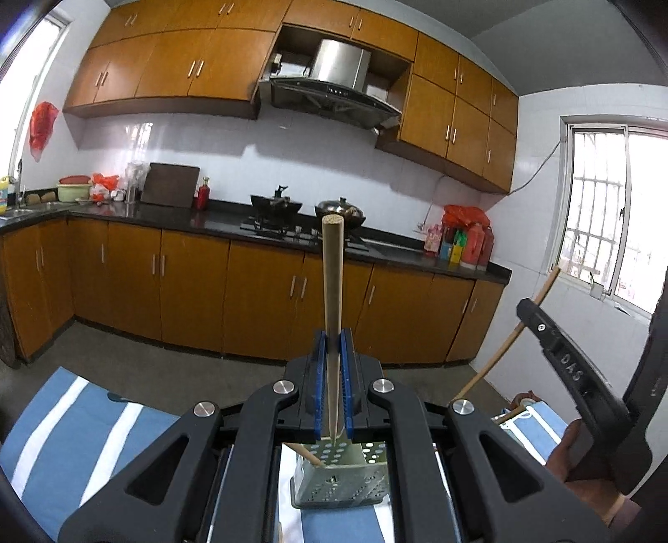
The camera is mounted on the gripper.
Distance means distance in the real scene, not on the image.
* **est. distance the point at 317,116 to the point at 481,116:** 125 centimeters
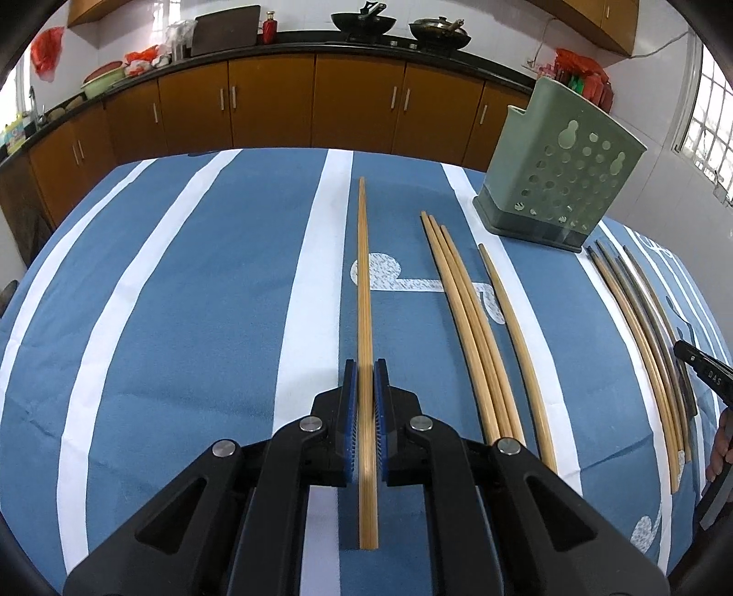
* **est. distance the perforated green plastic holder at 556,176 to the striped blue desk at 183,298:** 28 centimeters
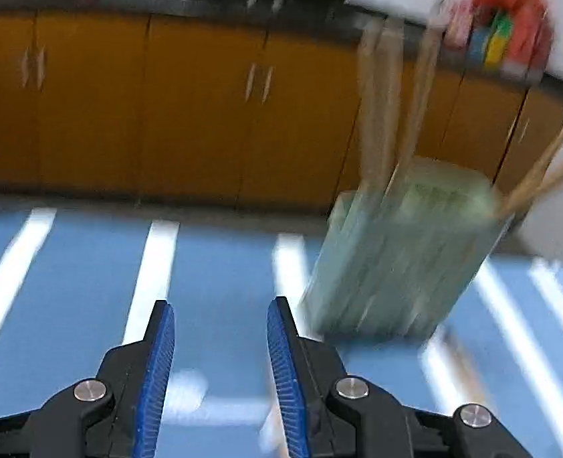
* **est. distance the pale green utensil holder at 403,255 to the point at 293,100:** 118 centimeters
